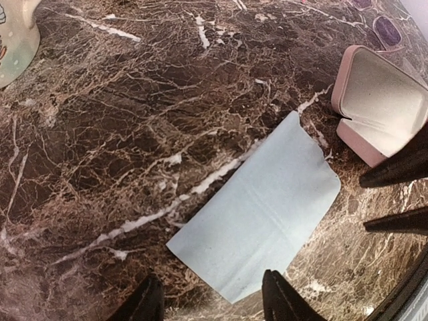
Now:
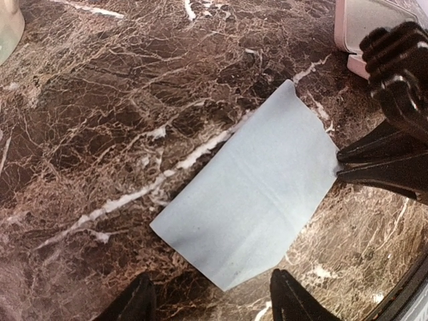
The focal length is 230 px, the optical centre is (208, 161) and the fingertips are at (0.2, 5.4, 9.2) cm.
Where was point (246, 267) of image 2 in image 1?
[251, 282]
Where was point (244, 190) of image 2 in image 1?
[251, 214]
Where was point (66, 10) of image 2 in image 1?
[82, 27]
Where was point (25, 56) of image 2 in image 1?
[41, 72]
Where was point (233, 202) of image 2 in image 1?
[242, 224]
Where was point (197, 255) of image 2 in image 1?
[208, 272]
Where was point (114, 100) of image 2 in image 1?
[132, 125]
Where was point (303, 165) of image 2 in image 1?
[304, 190]
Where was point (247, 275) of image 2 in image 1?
[252, 290]
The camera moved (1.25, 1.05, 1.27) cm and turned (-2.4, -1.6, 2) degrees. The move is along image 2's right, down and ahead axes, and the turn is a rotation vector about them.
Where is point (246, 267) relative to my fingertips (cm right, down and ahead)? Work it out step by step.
Match in image 1: (251, 282)
Lens distortion: too large to triangulate
Depth by eye ≈ 13.3 cm
Right of the camera ≈ 2.4 cm
Down from the camera ≈ 6.7 cm
Offset = (right, down, depth) − fingertips = (2.4, 6.7, 13.3) − (0.2, 5.4, 9.2) = (2.2, 1.3, 4.1) cm
Between the fingers? no
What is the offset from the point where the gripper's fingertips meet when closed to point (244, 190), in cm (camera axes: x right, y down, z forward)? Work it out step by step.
Match in image 1: (251, 214)
Lens distortion: small
Without the rotation = (251, 214) rotated by (2.4, 1.6, -2) degrees = (259, 203)
Disparity in x = 259 − 244 = 15 px
Pixels from centre = 259 − 208 = 51 px
Depth = (focal length × move right − pixels from centre × move ahead) / disparity = (230 × 1.25 − 51 × 1.27) / 15 = (287.5 − 64.77) / 15 = 222.73 / 15 = 14.8 cm
Right of the camera = (x − centre x) × depth / focal length = (244 − 208) × 14.8 / 230 = 2.3 cm
Down from the camera = (y − centre y) × depth / focal length = (190 − 161) × 14.8 / 230 = 1.9 cm
Offset = (right, down, depth) − fingertips = (2.3, 1.9, 14.8) − (0.2, 5.4, 9.2) = (2.1, -3.5, 5.6) cm
Between the fingers? no
